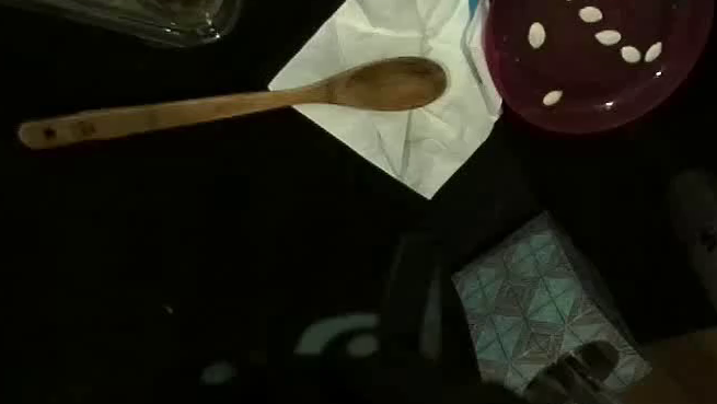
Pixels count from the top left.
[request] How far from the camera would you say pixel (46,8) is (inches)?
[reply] 19.6
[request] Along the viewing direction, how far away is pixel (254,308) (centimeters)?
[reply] 74.2
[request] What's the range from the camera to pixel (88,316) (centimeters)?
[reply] 72.3
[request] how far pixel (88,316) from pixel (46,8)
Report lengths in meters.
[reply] 0.309
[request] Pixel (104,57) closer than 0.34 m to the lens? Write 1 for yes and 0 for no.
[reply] 0
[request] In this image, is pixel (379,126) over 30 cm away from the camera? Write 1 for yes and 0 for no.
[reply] 1
